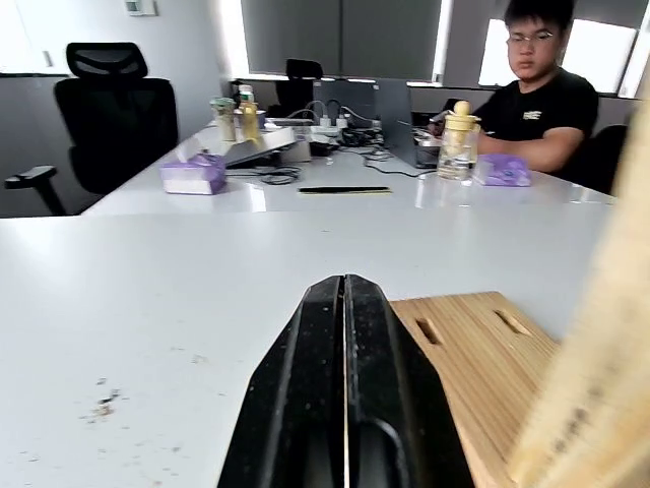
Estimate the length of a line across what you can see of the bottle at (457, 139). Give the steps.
Actual size ≈ 8.6 cm
Edge pixels: (443, 137), (476, 142)
Size in pixels = √((476 - 443)² + (142 - 137)²) = 33 px
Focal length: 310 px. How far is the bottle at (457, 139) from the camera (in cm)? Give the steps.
Distance = focal length × actual size / size in pixels = 310 × 8.6 / 33 = 80.8 cm
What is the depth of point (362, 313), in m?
0.074
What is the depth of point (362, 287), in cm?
8.5
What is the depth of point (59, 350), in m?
0.277
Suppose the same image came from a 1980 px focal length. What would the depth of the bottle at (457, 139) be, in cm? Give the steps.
Distance = focal length × actual size / size in pixels = 1980 × 8.6 / 33 = 516.0 cm
